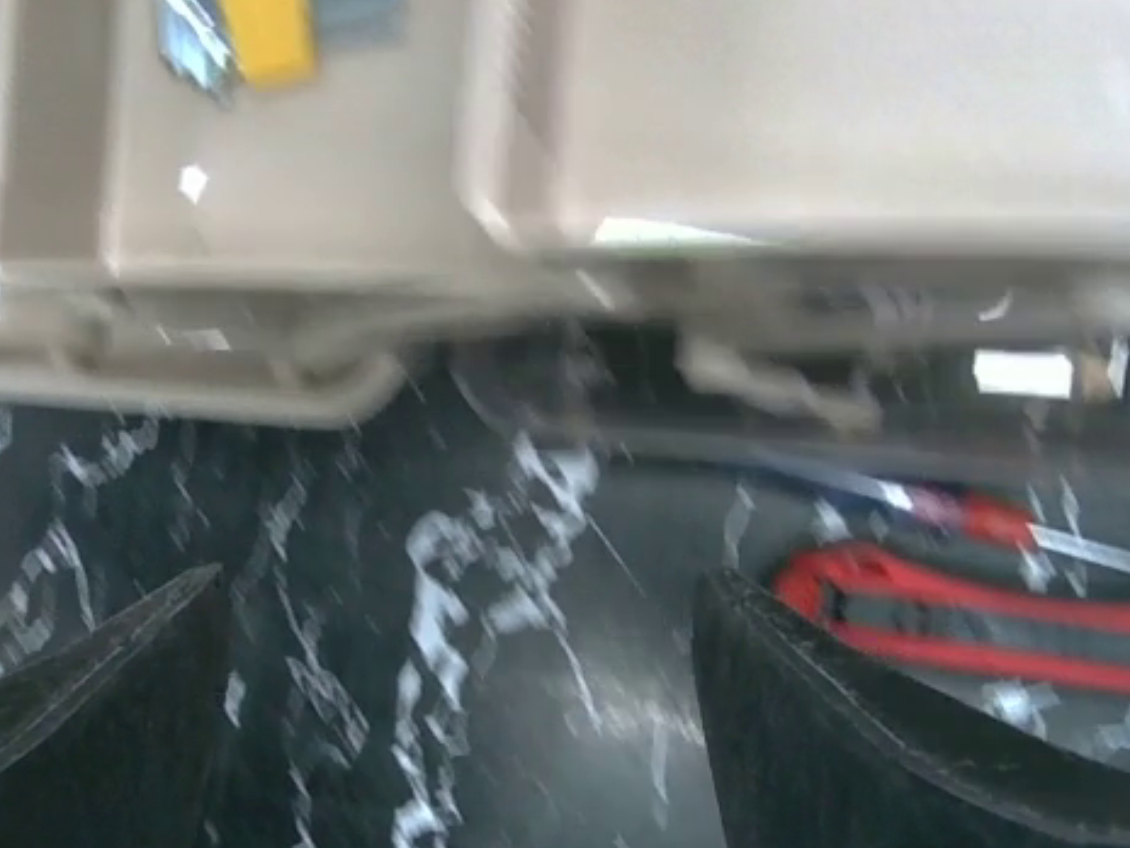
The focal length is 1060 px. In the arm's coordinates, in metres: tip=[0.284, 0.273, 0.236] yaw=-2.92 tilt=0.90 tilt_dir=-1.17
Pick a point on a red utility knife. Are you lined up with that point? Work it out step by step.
Red utility knife: at (837, 574)
Spot straight below the gripper: (583, 505)
Gap right in the picture: about 0.081 m
Gap up in the picture: about -0.021 m
Picture right, in the arm's axes = (cos(yaw), sin(yaw)) = (cos(-2.92), sin(-2.92)) = (-0.976, -0.220)
Picture up, in the arm's axes = (-sin(yaw), cos(yaw)) = (0.220, -0.976)
Move = gap right * picture right + gap up * picture up = 0.081 * (-0.976, -0.220) + (-0.021) * (0.220, -0.976) = (-0.084, 0.003) m
New position = tip + move = (0.284, 0.273) + (-0.084, 0.003) = (0.200, 0.276) m
Distance to move = sqrt((-0.084)^2 + 0.003^2) = 0.084 m
Lined up (within 0.02 m)? 0.084 >= 0.02, so no
